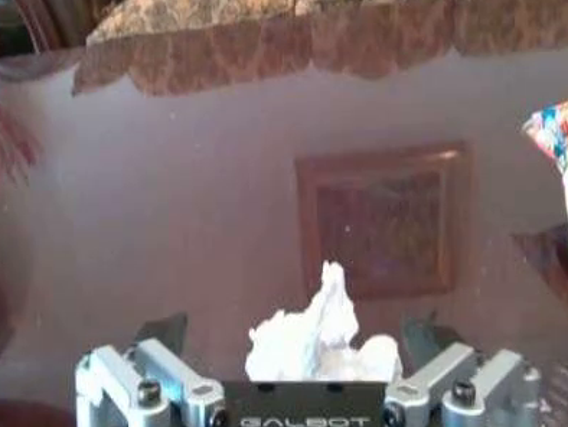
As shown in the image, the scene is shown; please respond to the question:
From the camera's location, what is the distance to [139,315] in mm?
299

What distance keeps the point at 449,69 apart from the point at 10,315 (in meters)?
0.453

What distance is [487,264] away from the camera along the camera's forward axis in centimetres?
29.8

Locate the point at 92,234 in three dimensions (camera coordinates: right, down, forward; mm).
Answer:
(-153, 12, 369)

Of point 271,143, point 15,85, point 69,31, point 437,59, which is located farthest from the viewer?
point 69,31

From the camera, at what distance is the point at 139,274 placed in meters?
0.327

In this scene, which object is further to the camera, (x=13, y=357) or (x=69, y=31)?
(x=69, y=31)

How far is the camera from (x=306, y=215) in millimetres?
355

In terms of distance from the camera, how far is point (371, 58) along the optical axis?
57.5 centimetres

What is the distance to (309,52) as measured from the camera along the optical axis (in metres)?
0.615

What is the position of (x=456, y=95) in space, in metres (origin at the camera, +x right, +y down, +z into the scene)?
(0.172, -0.089, 0.471)

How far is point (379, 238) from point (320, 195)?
0.063 m

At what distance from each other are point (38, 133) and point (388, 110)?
39.4 cm

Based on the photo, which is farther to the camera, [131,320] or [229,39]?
[229,39]

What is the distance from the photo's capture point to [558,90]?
44.8 cm

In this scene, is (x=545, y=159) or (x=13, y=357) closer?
(x=13, y=357)

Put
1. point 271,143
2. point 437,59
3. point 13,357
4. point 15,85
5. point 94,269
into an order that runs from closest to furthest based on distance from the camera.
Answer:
point 13,357, point 94,269, point 271,143, point 437,59, point 15,85

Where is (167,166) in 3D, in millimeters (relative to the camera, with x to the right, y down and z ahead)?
(-110, -34, 436)

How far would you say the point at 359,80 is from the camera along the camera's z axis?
52.9cm

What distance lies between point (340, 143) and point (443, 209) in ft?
0.376

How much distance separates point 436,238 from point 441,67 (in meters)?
0.260

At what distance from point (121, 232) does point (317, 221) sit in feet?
0.506

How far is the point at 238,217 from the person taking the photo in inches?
14.28
